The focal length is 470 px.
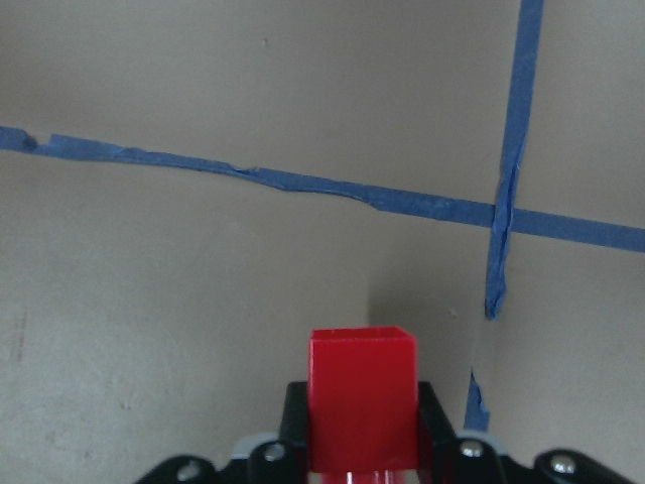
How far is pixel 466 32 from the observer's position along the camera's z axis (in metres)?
0.201

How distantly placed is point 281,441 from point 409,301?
95mm

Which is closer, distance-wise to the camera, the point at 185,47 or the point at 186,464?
the point at 186,464

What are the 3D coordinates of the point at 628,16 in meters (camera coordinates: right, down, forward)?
(0.132, -0.098, 0.201)

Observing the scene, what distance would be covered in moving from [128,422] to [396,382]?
0.125 m

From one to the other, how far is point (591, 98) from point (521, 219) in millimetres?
60

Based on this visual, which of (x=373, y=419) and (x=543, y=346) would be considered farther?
(x=543, y=346)

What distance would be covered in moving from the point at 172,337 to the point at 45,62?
131mm

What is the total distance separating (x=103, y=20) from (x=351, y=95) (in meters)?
0.112

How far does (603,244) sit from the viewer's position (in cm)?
19.7

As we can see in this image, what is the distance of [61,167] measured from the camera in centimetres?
20.0

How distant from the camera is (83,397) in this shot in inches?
7.71

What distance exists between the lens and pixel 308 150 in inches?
7.85

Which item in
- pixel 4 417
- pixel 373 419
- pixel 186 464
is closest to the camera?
pixel 186 464

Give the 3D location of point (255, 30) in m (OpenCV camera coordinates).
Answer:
(-0.030, -0.091, 0.201)

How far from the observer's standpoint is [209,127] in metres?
0.200

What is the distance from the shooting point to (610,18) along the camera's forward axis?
0.201 meters

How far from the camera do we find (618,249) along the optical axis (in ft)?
0.648

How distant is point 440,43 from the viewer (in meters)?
0.201

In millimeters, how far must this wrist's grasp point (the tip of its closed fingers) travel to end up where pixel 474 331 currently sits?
65

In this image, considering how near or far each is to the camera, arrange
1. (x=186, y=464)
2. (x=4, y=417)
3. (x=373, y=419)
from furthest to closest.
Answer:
1. (x=4, y=417)
2. (x=373, y=419)
3. (x=186, y=464)

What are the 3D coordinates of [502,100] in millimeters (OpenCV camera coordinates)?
(76, -60, 200)

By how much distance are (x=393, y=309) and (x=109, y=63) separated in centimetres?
16.1

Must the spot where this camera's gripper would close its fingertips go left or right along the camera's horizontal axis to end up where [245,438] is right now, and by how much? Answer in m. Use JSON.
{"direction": "left", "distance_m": 0.042}

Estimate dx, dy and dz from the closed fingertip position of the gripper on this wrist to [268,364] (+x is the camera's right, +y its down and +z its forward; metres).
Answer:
(-0.035, -0.006, 0.036)

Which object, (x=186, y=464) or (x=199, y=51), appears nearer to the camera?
(x=186, y=464)

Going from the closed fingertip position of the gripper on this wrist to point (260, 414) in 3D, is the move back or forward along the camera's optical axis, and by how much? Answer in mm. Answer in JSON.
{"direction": "forward", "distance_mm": 35}
